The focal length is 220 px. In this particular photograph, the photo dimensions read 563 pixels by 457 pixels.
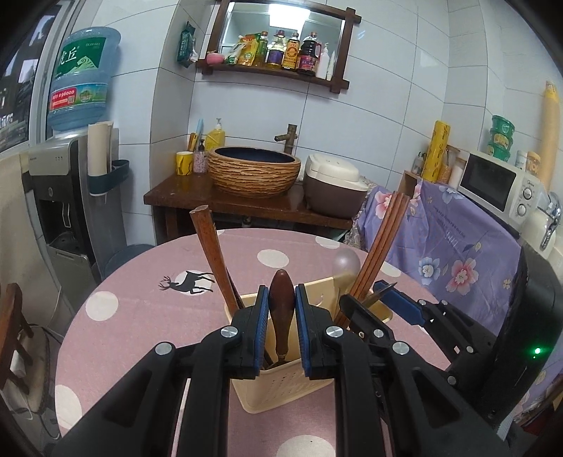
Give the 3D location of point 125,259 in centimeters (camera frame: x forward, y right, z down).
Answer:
(71.8, -64.6, 9.8)

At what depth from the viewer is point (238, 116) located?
3.179 ft

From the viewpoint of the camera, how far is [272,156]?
98.6cm

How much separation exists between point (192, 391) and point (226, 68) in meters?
1.15

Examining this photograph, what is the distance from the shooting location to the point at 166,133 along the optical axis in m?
0.75

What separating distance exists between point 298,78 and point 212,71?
0.44 meters

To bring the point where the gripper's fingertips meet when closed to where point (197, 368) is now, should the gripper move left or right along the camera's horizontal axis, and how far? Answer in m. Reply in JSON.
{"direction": "left", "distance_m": 0.028}

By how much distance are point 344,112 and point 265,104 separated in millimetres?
416

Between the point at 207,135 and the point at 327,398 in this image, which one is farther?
the point at 207,135

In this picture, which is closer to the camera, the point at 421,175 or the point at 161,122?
the point at 161,122

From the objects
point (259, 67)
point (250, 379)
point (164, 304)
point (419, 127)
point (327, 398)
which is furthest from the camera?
point (419, 127)

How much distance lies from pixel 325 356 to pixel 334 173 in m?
0.67

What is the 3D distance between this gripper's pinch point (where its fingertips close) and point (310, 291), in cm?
8.3

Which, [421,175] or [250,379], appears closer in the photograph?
[250,379]

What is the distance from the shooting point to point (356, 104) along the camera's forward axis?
3.143ft

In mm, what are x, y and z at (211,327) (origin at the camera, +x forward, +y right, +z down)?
(301, -109, 142)

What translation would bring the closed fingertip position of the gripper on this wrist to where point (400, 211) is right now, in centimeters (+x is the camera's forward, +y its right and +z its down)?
(7.0, 12.4, -6.0)

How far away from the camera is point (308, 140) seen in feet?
3.47

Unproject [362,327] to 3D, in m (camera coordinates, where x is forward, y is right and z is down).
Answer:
(0.131, 0.055, 0.063)

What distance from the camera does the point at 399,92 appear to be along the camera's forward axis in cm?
90.6

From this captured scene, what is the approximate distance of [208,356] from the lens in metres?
0.06

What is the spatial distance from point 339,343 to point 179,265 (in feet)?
1.33

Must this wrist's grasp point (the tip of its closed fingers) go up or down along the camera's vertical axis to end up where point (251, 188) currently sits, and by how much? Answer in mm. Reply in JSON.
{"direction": "up", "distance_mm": 203}

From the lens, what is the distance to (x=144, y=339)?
0.25m

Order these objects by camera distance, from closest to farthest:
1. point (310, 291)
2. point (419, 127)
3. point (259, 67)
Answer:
point (310, 291)
point (259, 67)
point (419, 127)

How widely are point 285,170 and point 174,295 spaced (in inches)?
22.42

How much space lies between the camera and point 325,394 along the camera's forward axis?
0.23m
